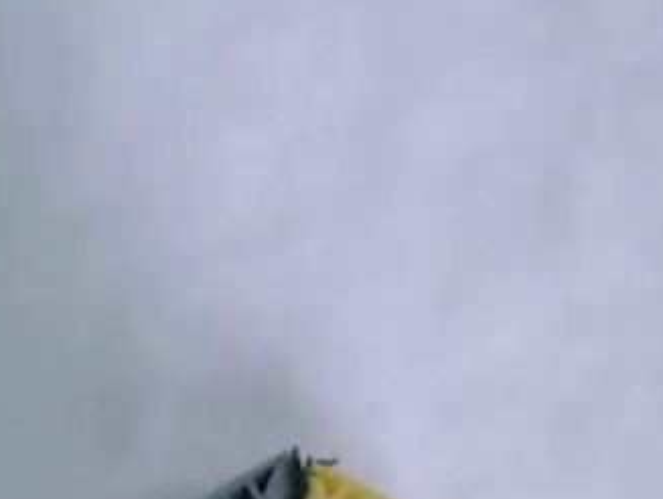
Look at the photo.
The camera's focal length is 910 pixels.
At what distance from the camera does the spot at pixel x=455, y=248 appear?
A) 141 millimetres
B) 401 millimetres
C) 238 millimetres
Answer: A
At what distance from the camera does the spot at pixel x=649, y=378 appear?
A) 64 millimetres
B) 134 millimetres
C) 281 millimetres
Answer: B
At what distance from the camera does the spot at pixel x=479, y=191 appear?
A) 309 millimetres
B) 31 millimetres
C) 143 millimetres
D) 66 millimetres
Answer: C
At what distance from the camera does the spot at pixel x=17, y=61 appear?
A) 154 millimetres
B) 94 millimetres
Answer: A
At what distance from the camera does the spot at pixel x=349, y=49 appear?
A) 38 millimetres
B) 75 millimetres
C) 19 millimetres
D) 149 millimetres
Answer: D
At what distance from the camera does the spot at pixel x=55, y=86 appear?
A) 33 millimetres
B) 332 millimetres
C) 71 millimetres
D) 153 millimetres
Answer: D
